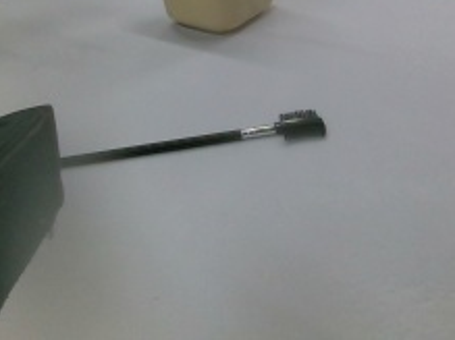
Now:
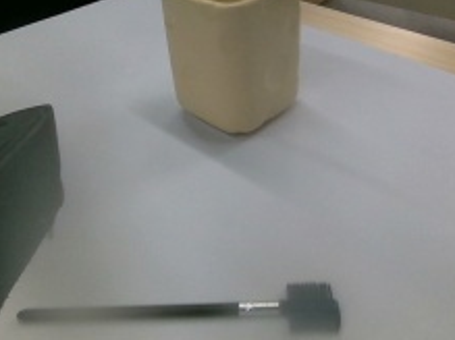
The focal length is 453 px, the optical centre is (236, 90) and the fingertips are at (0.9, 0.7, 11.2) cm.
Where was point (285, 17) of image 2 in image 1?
out of view
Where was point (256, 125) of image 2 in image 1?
[240, 22]
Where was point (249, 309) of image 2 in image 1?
[250, 133]
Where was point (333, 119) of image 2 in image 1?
[311, 14]
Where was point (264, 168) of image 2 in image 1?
[251, 51]
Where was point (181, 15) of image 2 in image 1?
out of view
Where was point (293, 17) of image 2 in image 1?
out of view
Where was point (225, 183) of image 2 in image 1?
[217, 64]
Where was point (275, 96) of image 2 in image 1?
out of view
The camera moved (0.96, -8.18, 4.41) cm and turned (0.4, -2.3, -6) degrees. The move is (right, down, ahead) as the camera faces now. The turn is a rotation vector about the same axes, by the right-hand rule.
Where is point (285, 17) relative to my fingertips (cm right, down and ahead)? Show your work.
In image 1: out of view, so can't triangulate
Depth ~ 32.3 cm
Right of the camera = (x - centre x) * depth / focal length = (285 - 236) * 32.3 / 453 = 3.5 cm
Down from the camera = (y - centre y) * depth / focal length = (17 - 90) * 32.3 / 453 = -5.2 cm
Offset = (right, down, depth) - fingertips = (3.5, -5.2, 32.3) - (0.9, 0.7, 11.2) = (2.6, -5.9, 21.1) cm
Between the fingers? no
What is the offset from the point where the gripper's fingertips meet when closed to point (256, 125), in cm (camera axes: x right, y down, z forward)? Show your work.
In image 1: (240, 22)
Lens distortion: small
Without the rotation = (240, 22) rotated by (-0.4, 2.3, 6) degrees = (265, 27)
Parallax in y = 27 - 125 = -98 px
Pixels from centre = 27 - 90 = -63 px
Depth = (focal length * move down - pixels from centre * move ahead) / parallax = (453 * (-8.18) - (-63) * 4.41) / (-98) = (-3705.54 - (-277.83)) / (-98) = -3427.71 / (-98) = 35.0 cm
Right of the camera = (x - centre x) * depth / focal length = (256 - 236) * 35.0 / 453 = 1.5 cm
Down from the camera = (y - centre y) * depth / focal length = (125 - 90) * 35.0 / 453 = 2.7 cm
Offset = (right, down, depth) - fingertips = (1.5, 2.7, 35.0) - (0.9, 0.7, 11.2) = (0.6, 2.0, 23.8) cm
Between the fingers? no
